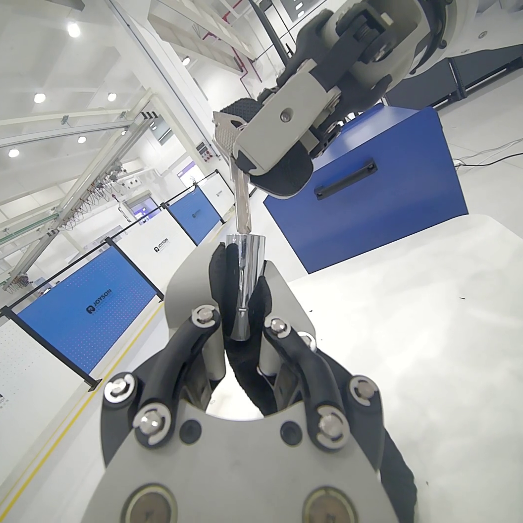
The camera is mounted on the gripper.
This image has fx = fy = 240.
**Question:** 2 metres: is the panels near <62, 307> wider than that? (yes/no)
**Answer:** No

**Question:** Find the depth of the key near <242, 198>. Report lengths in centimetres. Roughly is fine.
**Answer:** About 12 centimetres.

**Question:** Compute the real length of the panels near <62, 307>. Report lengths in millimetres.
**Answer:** I'd guess 1332 millimetres.

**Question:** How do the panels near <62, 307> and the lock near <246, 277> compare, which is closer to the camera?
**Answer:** The closer one is the lock.

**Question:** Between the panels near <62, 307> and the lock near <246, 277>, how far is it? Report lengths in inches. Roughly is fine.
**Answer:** roughly 126 inches

